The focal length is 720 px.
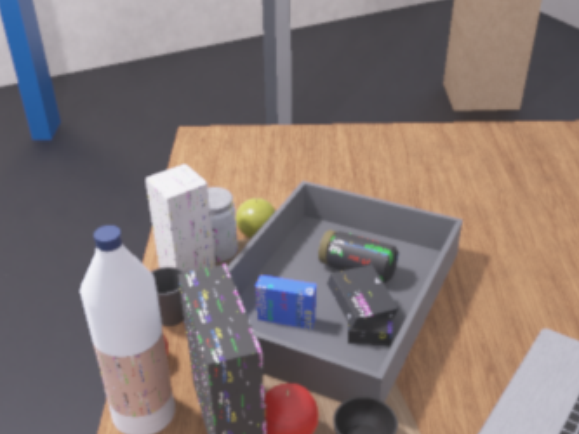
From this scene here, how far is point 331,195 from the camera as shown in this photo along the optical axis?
1322mm

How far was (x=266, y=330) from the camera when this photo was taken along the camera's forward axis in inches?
44.07

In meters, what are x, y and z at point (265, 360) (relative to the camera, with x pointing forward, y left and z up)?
(1.029, 0.036, -0.208)

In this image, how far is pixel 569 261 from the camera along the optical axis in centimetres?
126.0

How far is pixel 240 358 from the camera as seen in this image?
796 mm

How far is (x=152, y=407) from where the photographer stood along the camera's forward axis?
933 millimetres

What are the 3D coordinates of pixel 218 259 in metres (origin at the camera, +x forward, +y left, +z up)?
(1.255, 0.126, -0.075)

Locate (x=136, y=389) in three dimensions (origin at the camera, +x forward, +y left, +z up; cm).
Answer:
(90.5, 19.7, -22.2)

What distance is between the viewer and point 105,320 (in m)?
0.835

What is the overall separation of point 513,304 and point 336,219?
35.4cm

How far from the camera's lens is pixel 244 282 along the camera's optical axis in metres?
1.190

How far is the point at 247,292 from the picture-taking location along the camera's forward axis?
119.4 cm

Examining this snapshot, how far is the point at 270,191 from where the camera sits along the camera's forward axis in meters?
1.451
